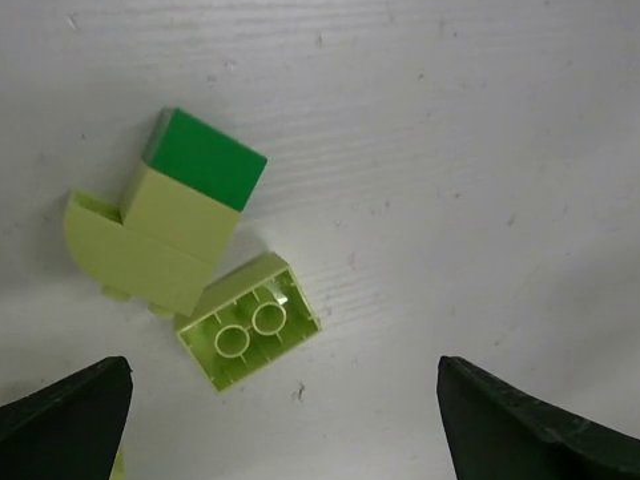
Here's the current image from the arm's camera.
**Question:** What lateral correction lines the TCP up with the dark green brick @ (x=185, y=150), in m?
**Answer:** 0.028 left

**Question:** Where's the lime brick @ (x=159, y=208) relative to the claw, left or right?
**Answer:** left

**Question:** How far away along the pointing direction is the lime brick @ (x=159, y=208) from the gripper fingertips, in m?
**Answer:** 0.041

